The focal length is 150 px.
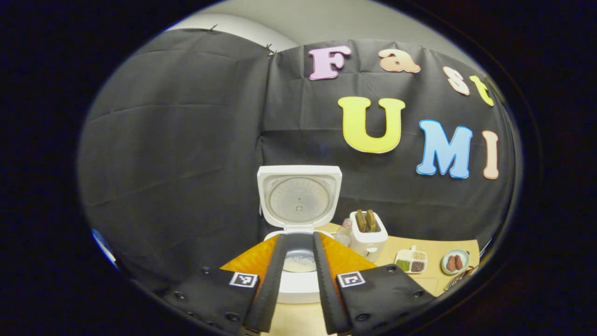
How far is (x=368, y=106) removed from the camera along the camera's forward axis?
2.278 ft

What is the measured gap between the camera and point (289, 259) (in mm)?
481

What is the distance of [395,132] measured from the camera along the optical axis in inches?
25.26

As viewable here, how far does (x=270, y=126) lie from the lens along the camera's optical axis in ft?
3.412

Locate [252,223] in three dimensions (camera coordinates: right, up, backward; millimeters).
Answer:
(-349, -454, -1009)

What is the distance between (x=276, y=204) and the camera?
490mm

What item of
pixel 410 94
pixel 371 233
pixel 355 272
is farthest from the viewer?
pixel 410 94

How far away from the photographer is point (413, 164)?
624 millimetres

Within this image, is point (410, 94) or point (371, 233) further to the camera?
point (410, 94)

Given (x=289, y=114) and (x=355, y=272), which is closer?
(x=355, y=272)

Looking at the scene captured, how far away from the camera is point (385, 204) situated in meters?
0.739

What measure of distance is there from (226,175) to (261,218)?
19.11 inches

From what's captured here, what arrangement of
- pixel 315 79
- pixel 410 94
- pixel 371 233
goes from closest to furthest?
pixel 371 233 → pixel 410 94 → pixel 315 79

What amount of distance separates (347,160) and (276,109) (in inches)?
25.96

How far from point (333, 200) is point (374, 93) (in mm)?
716

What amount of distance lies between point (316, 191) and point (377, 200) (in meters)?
0.502

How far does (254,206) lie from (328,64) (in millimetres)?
1278

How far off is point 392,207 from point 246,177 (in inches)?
37.66

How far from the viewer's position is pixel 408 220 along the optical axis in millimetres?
666

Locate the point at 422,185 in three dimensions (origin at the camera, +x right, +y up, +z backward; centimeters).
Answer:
(68.0, -9.9, -60.6)

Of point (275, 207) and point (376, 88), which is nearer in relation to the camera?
point (275, 207)

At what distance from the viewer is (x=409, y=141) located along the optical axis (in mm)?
620

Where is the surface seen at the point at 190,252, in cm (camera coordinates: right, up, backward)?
(-65.6, -55.9, -57.5)
